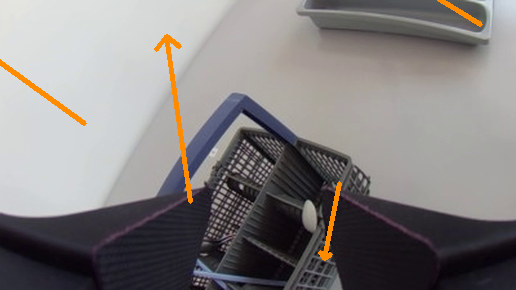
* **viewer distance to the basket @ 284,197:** 11.1 inches
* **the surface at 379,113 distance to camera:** 15.2 inches
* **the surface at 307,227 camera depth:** 9.6 inches
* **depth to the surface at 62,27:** 19.6 inches
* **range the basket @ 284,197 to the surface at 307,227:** 1.8 inches
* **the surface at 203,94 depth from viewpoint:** 25.4 inches
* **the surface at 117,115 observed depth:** 25.7 inches
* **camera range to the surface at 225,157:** 13.3 inches
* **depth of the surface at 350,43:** 19.0 inches
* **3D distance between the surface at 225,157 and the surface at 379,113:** 8.8 inches
